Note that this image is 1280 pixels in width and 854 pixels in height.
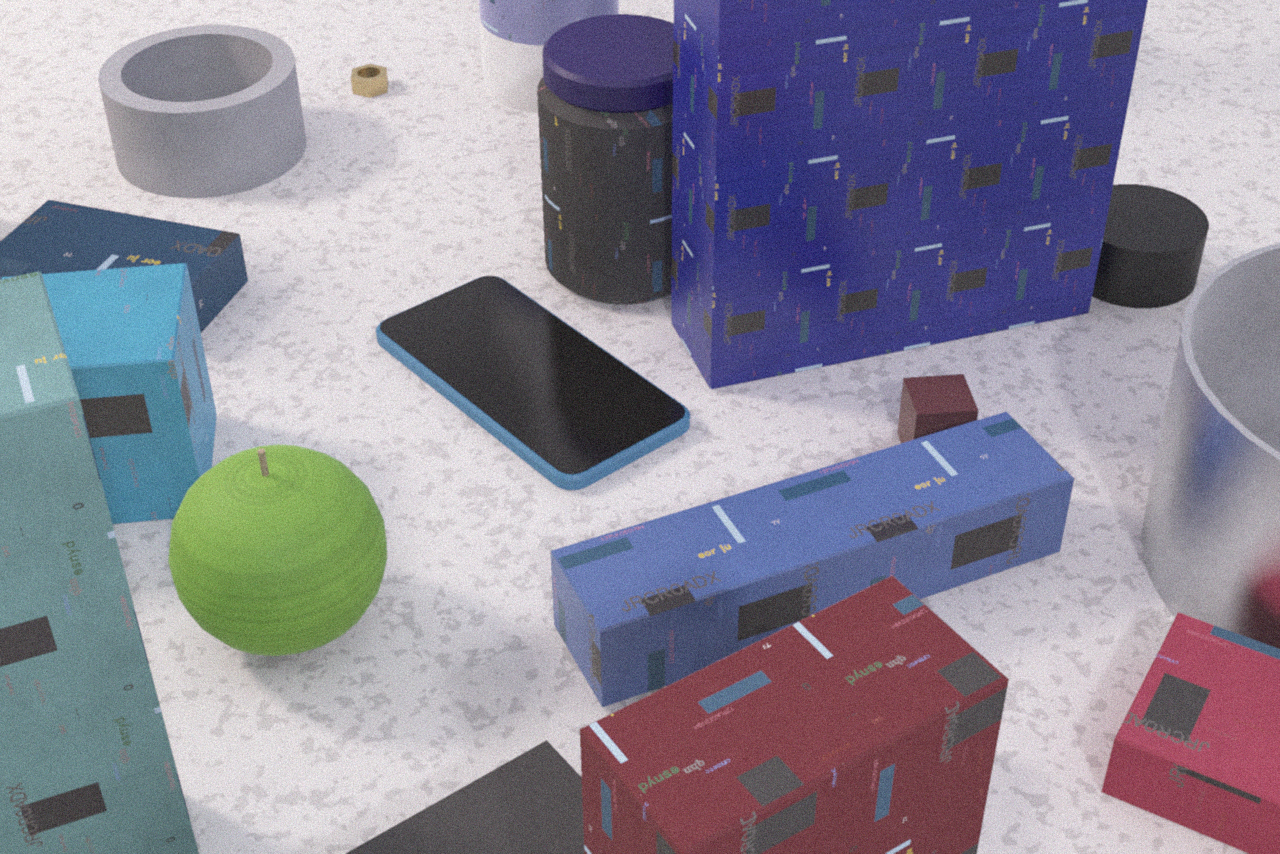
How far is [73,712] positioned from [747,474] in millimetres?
314

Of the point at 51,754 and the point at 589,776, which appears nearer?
the point at 589,776

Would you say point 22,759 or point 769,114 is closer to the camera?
point 22,759

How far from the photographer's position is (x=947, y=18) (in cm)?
66.1

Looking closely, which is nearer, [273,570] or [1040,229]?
[273,570]

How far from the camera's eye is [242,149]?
0.857 m

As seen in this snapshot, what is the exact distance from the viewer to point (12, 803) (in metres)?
0.461

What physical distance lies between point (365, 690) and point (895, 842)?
27.7 centimetres

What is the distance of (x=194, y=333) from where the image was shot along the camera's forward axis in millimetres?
683

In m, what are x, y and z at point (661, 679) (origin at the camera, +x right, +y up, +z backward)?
(0.007, -0.088, -0.599)

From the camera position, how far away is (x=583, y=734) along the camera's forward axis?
0.349 m

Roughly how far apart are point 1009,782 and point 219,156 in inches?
19.86

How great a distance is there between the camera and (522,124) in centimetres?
92.4

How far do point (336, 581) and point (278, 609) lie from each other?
0.021 m

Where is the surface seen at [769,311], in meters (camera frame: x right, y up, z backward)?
(0.054, 0.048, -0.721)

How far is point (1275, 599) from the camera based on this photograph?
57.7 centimetres

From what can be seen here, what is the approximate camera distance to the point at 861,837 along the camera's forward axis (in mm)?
361
